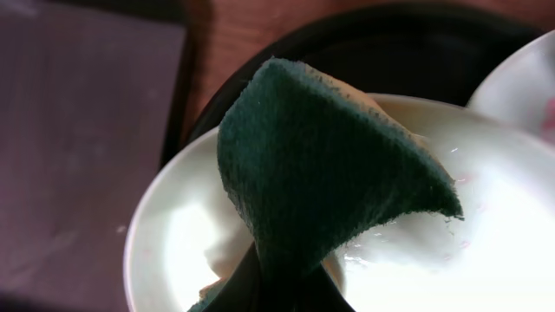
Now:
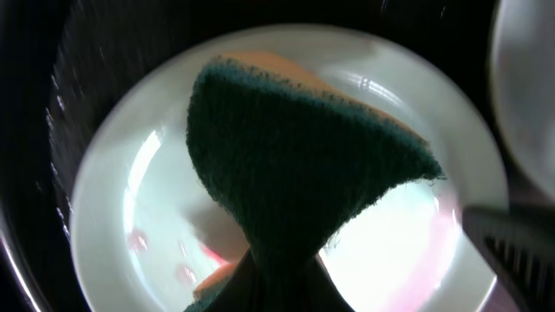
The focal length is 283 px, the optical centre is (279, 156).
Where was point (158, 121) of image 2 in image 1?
hidden
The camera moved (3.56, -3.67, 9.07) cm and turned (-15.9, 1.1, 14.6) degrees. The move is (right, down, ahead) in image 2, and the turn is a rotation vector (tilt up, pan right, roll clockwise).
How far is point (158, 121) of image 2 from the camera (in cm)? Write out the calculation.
Match in image 1: hidden, so can't triangulate
Depth ~ 11.7 cm
